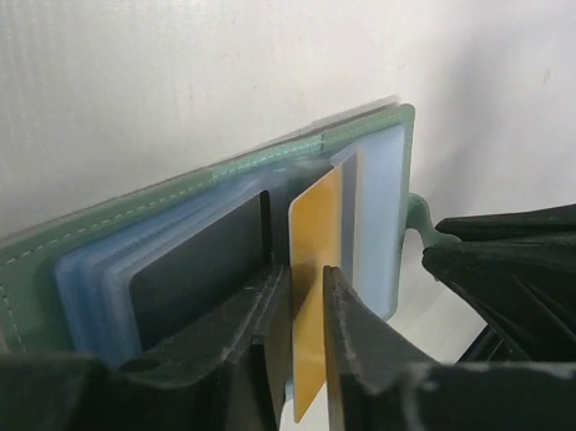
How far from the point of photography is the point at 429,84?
0.215m

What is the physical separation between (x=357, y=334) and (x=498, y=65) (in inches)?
9.27

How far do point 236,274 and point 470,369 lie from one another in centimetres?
10.3

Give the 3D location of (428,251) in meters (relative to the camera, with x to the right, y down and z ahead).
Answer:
(0.061, 0.016, 0.210)

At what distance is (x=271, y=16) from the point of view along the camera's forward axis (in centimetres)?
13.6

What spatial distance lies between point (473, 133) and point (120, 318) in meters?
0.226

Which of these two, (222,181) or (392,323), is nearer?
(222,181)

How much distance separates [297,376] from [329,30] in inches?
4.34

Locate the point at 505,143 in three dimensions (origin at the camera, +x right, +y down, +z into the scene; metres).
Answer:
(0.144, -0.048, 0.315)

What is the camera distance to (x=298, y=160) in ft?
0.508

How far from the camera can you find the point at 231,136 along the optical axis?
5.40 inches

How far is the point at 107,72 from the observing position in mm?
106

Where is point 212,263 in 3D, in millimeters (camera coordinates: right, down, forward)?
(-19, 12, 124)

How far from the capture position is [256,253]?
138mm

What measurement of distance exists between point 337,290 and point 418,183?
0.133m

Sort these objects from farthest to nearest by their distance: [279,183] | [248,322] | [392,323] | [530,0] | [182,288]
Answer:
[530,0]
[392,323]
[279,183]
[182,288]
[248,322]

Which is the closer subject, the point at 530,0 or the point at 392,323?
the point at 392,323

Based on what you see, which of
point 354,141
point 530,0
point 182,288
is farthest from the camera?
point 530,0

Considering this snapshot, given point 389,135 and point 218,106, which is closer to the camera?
point 218,106

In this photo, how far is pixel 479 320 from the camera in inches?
14.94

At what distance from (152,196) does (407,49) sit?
0.124 meters

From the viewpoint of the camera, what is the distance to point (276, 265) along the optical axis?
13.8cm

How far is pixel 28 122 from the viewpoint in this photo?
97 mm
